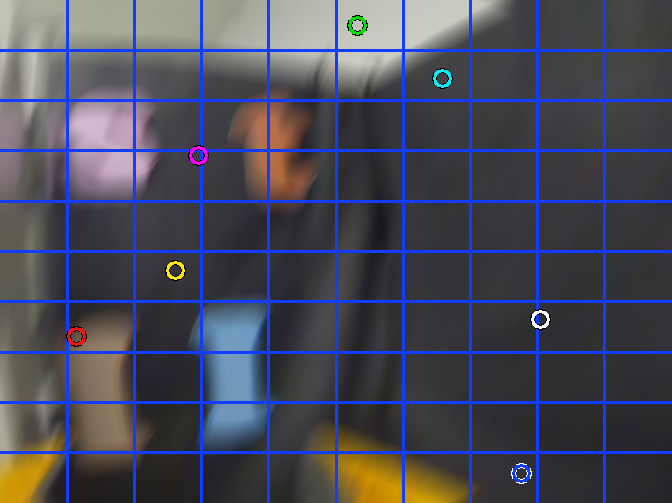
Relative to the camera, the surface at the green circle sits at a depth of 141.2 centimetres.
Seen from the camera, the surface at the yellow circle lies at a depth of 84.6 centimetres.
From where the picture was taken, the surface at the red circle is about 70.3 centimetres away.
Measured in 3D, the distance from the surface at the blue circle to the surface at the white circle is 37.5 centimetres.
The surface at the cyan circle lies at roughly 108.3 centimetres from the camera.
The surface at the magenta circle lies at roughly 92.7 centimetres from the camera.
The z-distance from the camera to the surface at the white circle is 86.0 centimetres.
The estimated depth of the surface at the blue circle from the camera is 81.7 centimetres.
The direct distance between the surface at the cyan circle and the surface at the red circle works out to 110.7 centimetres.
